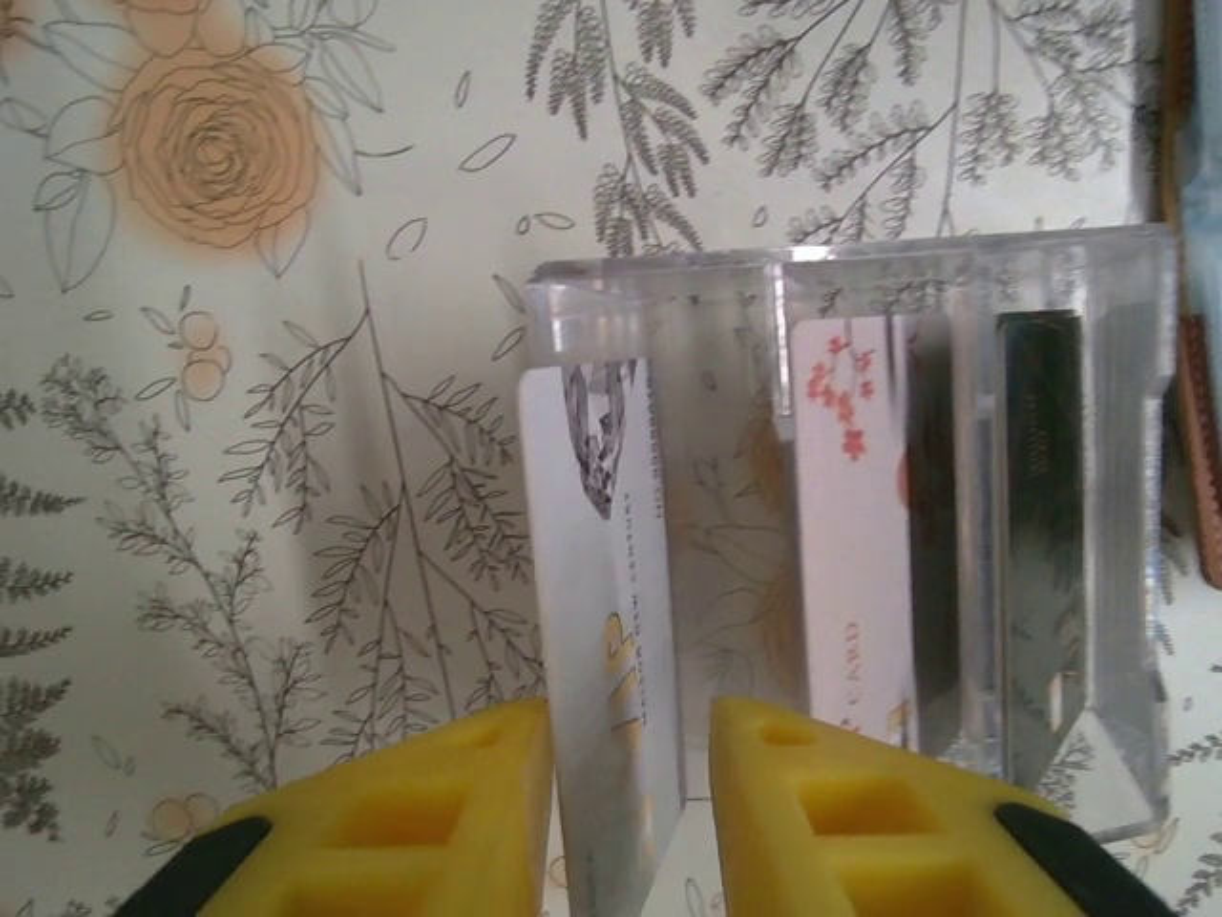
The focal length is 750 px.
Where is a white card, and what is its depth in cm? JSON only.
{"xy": [592, 574], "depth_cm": 9.0}
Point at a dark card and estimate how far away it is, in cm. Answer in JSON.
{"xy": [1039, 495], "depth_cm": 13.0}
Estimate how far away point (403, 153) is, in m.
0.156
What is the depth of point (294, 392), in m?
0.162
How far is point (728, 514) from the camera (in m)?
0.167
